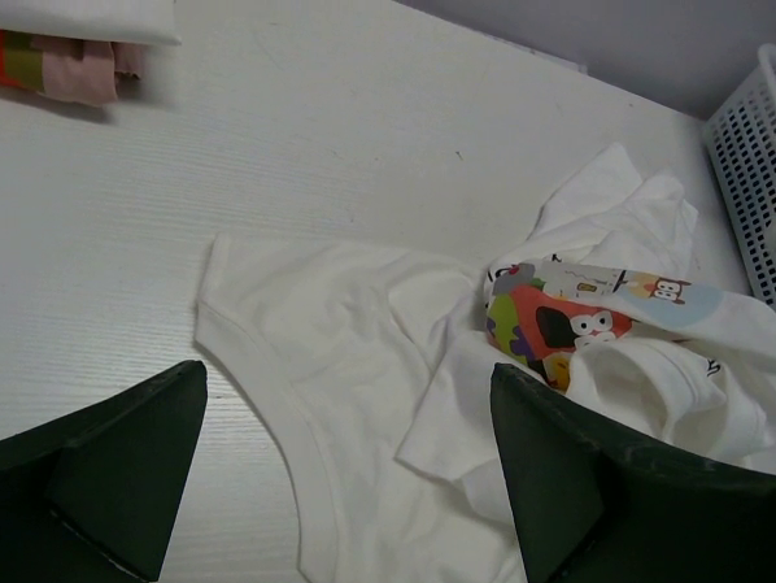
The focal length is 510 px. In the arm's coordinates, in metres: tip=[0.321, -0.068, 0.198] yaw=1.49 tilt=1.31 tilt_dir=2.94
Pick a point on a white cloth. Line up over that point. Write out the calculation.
White cloth: at (92, 25)
Spot straight below the gripper: (227, 454)
Error right in the picture ≈ -0.116 m
Error up in the picture ≈ 0.229 m
Picture right, in the arm's axes = (cos(yaw), sin(yaw)) = (cos(1.49), sin(1.49)) = (0.081, 0.997)
Picture up, in the arm's axes = (-sin(yaw), cos(yaw)) = (-0.997, 0.081)
Move = error right * picture right + error up * picture up = -0.116 * (0.081, 0.997) + 0.229 * (-0.997, 0.081) = (-0.238, -0.097) m
Goal = tip + move = (0.321, -0.068) + (-0.238, -0.097) = (0.083, -0.165) m
Distance to move = sqrt((-0.238)^2 + (-0.097)^2) = 0.257 m
Already lined up (within 0.02 m)? 0.257 >= 0.02, so no
